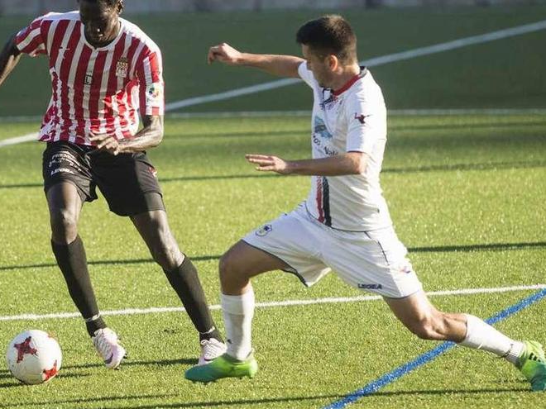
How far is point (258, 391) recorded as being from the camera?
11.6 metres

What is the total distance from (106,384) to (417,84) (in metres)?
22.1

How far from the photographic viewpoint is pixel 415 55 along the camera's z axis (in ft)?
126

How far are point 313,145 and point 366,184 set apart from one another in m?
0.38

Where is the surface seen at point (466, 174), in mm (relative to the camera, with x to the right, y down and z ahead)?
(1703, -261, 22088)

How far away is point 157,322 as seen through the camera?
1398 cm

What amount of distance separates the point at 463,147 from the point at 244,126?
4.04 metres

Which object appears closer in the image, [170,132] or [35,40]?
[35,40]

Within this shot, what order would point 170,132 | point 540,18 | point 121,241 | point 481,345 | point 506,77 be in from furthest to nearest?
point 540,18 > point 506,77 > point 170,132 > point 121,241 > point 481,345

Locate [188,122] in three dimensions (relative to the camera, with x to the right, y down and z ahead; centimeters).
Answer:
(-98, -95, 2910)

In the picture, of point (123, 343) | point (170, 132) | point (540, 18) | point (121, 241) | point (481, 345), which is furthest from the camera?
point (540, 18)

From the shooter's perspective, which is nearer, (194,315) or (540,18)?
(194,315)

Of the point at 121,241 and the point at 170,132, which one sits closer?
the point at 121,241

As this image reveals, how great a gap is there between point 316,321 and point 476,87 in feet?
62.7

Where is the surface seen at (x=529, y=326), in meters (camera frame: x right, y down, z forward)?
(1.37, 0.65, 13.43)

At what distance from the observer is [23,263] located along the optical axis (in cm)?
1699

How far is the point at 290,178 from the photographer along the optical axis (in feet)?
74.7

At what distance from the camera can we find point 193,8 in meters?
52.5

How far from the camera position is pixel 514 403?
436 inches

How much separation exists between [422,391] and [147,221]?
5.87 ft

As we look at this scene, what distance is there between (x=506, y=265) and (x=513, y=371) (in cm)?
415

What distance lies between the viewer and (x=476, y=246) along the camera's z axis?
1719 cm

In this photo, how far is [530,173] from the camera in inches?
867
